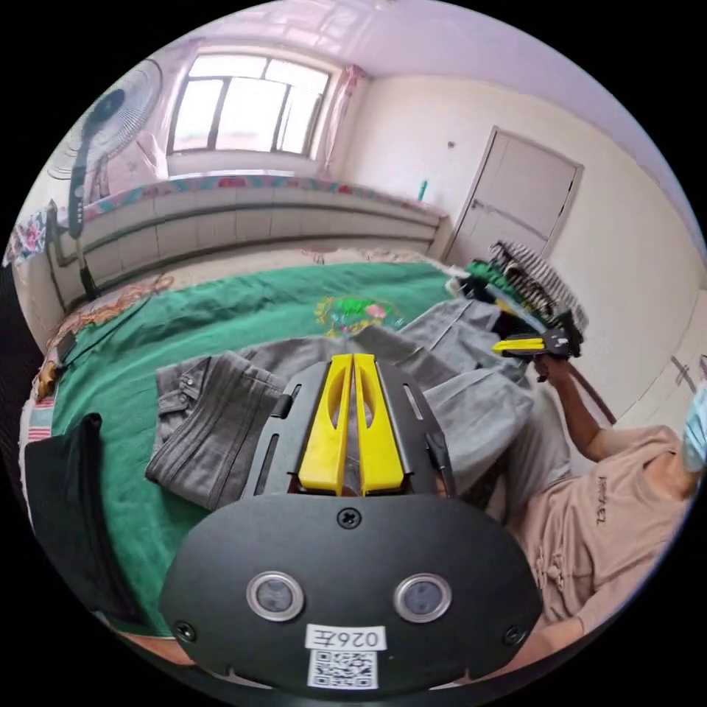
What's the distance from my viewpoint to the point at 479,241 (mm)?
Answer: 2597 mm
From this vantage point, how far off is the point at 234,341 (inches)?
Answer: 20.9 in
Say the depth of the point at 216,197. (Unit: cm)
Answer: 94.0 cm
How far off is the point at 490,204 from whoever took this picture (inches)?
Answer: 86.8 in
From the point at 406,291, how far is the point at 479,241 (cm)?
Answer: 274.7 cm
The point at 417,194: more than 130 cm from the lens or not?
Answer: yes
